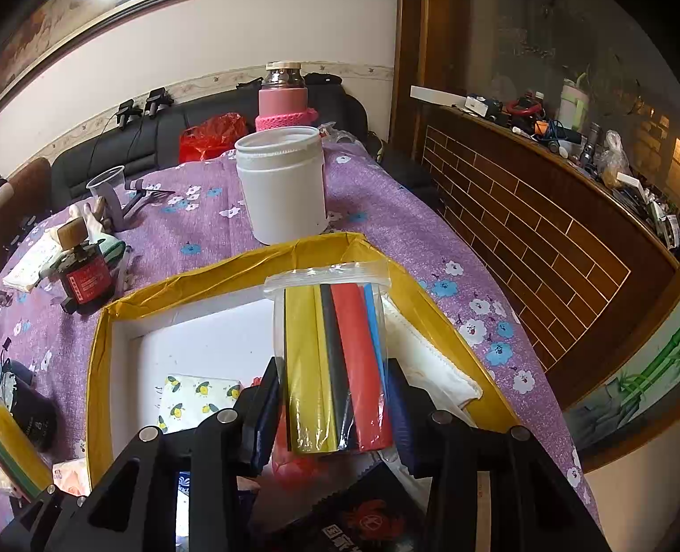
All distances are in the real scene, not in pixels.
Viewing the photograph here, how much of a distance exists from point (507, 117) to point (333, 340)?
951 millimetres

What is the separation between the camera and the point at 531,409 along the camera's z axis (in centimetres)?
13.6

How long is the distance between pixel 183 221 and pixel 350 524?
0.361 m

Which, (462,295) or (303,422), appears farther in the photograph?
(462,295)

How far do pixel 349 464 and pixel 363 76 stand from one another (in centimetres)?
175.8

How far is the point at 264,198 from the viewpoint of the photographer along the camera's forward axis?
0.765ft

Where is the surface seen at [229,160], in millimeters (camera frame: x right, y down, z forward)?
(-208, -225, 457)

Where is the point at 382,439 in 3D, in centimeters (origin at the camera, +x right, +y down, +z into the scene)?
(1.7, 6.2, 9.0)

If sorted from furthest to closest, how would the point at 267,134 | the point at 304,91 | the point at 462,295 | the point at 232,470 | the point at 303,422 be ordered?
the point at 304,91 > the point at 267,134 > the point at 462,295 > the point at 303,422 > the point at 232,470

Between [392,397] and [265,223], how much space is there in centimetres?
20.6

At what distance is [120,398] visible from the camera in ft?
0.436

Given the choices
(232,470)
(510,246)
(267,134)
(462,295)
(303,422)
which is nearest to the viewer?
(232,470)

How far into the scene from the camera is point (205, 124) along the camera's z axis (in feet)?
3.123

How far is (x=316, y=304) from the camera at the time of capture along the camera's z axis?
12.7cm

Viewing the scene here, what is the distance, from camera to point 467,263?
0.245 metres

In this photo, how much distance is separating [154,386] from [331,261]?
174mm

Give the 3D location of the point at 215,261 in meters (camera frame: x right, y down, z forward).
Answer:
(-0.125, -0.016, 0.254)

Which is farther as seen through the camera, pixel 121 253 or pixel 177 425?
pixel 121 253

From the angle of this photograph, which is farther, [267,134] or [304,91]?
[304,91]

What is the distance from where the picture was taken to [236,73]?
3.608 ft

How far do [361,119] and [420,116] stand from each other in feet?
1.101

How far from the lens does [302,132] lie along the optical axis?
255 mm

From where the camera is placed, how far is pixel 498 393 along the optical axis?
0.122m
